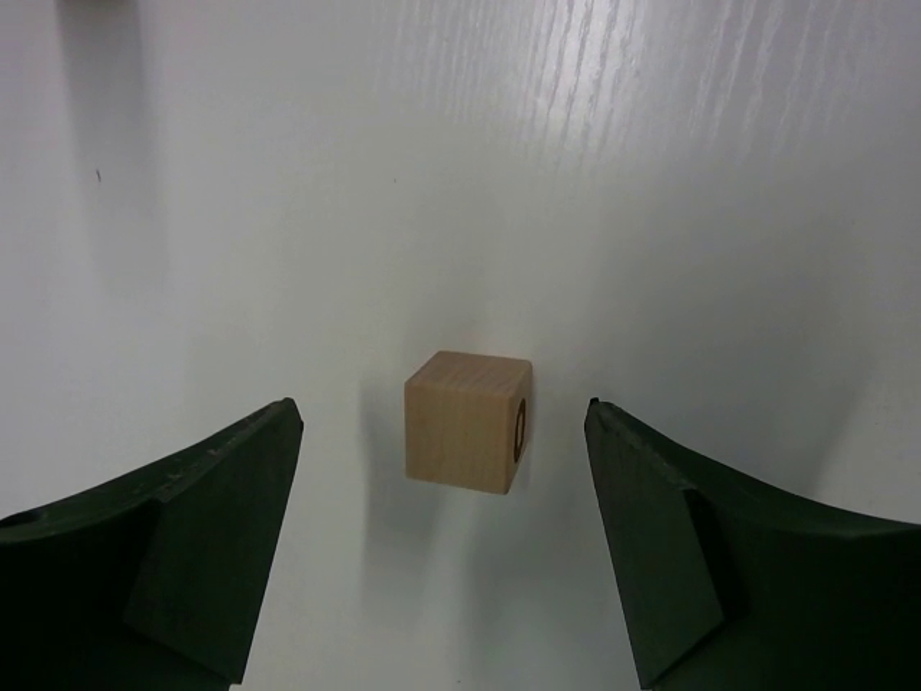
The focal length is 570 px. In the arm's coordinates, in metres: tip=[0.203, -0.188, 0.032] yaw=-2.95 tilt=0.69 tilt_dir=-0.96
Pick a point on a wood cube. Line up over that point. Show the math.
Wood cube: pixel (468, 402)
Going straight down, the gripper lands at: (440, 415)
Error right in the picture ≈ 0.008 m
Error up in the picture ≈ 0.005 m
Picture right, in the arm's axes = (cos(yaw), sin(yaw)) = (cos(-2.95), sin(-2.95)) = (-0.982, -0.190)
Picture up, in the arm's axes = (-sin(yaw), cos(yaw)) = (0.190, -0.982)
Move = error right * picture right + error up * picture up = 0.008 * (-0.982, -0.190) + 0.005 * (0.190, -0.982) = (-0.007, -0.006) m
Target = tip + move = (0.203, -0.188) + (-0.007, -0.006) = (0.196, -0.194) m
Distance to move = sqrt((-0.007)^2 + (-0.006)^2) = 0.009 m
Already lined up (within 0.02 m)? 0.009 < 0.02, so yes
